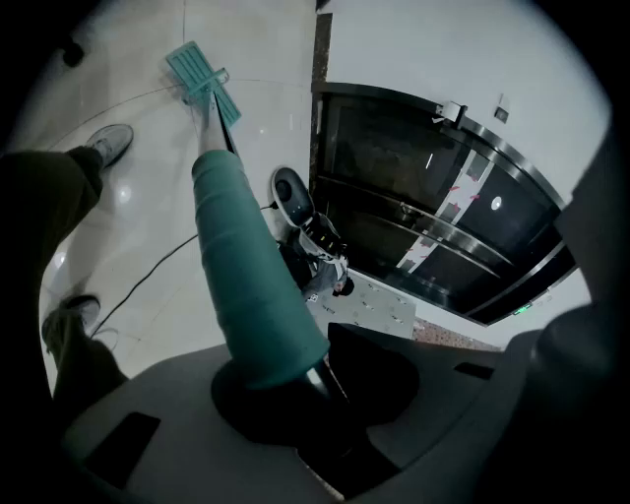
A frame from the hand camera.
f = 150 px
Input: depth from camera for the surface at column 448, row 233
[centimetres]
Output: 137
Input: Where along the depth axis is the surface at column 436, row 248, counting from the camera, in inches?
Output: 61
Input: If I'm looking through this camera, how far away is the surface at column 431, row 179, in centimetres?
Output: 116
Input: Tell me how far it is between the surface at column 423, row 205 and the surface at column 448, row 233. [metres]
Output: 0.47
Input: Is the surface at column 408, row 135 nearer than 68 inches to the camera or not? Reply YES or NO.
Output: YES
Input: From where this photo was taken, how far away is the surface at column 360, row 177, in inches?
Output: 60
